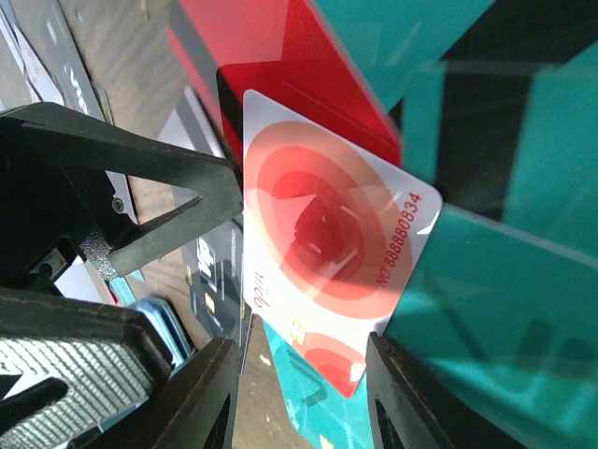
further back: point (274, 337) or point (27, 214) - Point (274, 337).
point (358, 311) distance to camera - 3.7 in.
point (172, 307) distance from lens - 10.9 in.
point (177, 311) range from camera - 10.6 in.
point (39, 44) depth - 9.5 in.
sensor-to-point (78, 224) distance - 5.1 in.
